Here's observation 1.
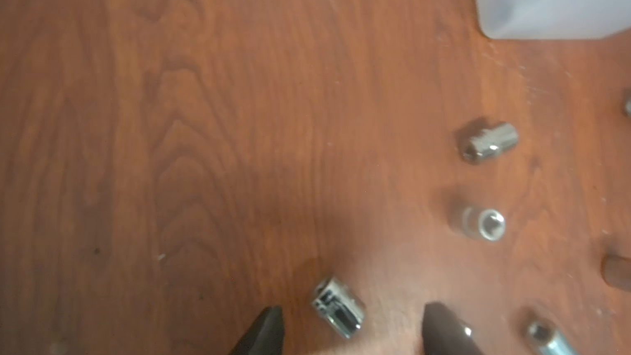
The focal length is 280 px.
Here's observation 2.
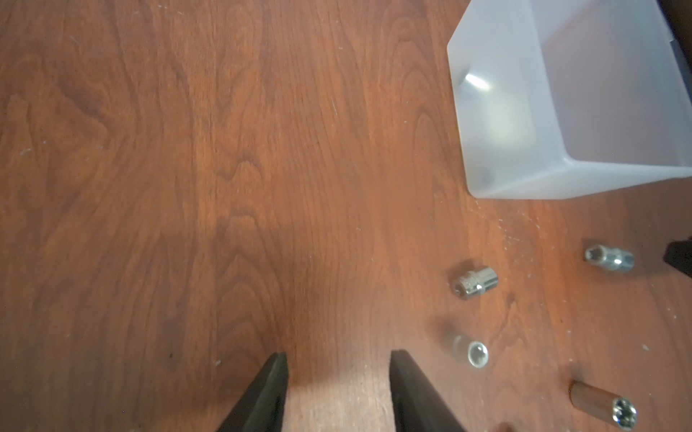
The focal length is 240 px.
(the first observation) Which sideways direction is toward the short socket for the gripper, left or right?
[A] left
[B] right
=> B
